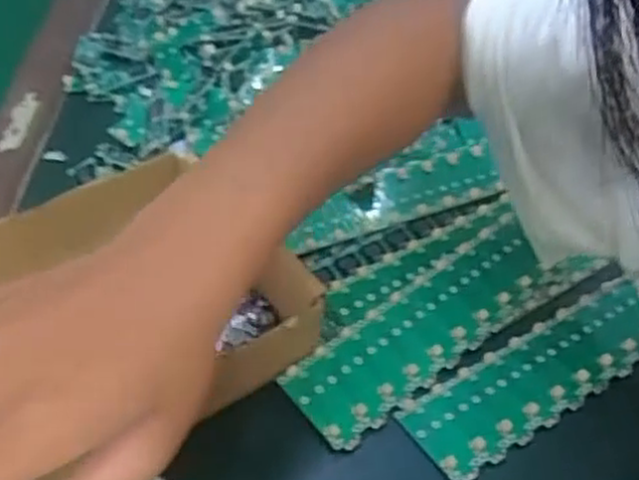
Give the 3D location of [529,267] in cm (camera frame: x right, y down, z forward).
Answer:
(12.4, 1.7, 45.5)

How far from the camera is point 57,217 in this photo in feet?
1.377

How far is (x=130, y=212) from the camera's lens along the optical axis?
0.441 meters

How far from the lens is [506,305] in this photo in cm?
43.8

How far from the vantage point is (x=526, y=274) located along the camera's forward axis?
45.1cm

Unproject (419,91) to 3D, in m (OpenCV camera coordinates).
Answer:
(0.050, -0.073, 0.396)

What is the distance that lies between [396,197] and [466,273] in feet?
0.245

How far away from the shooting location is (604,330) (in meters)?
0.434

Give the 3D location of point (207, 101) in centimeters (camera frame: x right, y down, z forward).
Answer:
(-7.9, -9.6, 55.2)

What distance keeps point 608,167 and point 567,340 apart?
0.109m

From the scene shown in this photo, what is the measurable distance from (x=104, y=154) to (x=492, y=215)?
0.259 m

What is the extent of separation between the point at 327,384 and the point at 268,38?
0.303 m

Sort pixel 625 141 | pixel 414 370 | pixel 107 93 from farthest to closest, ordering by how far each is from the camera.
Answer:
pixel 107 93, pixel 414 370, pixel 625 141

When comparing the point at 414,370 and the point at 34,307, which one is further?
the point at 414,370

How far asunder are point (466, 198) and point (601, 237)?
109 mm

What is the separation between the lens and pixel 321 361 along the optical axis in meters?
0.399

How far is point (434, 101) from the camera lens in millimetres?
396

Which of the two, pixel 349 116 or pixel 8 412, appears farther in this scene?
pixel 349 116

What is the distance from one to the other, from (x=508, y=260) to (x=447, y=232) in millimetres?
40

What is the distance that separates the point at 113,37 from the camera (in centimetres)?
61.4

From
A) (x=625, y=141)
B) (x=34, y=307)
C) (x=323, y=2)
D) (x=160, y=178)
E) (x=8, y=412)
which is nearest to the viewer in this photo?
(x=8, y=412)

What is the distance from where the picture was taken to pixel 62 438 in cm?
22.8

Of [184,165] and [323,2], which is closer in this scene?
[184,165]
